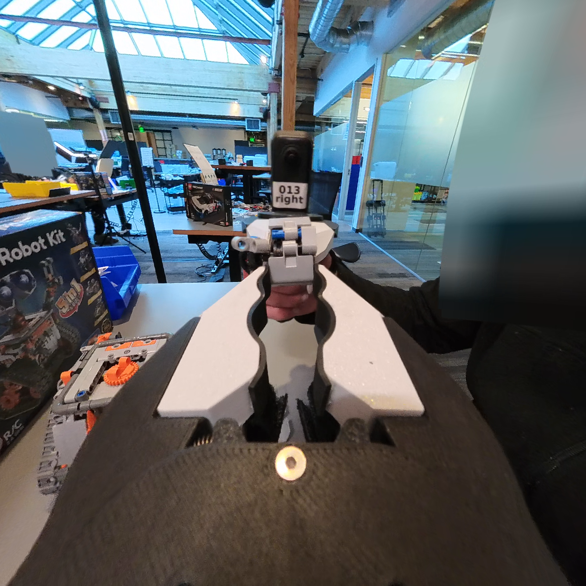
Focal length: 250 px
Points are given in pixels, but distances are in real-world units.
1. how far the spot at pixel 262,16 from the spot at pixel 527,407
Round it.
610 cm
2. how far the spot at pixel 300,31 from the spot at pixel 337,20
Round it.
72 cm
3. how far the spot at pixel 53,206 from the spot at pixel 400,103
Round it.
393 cm
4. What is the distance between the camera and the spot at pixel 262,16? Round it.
407 cm
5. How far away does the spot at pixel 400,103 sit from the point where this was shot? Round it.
313 cm
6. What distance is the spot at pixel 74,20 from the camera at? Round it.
450 cm
